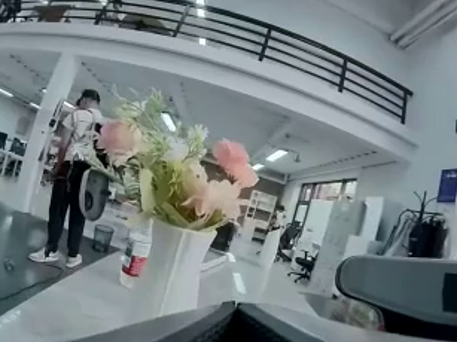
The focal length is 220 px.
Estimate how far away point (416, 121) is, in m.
3.108
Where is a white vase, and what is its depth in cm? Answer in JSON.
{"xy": [167, 287], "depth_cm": 23.7}
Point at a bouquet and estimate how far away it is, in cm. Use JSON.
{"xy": [158, 167], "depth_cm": 20.6}
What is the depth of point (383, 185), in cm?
366.3
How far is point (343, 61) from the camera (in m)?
3.160
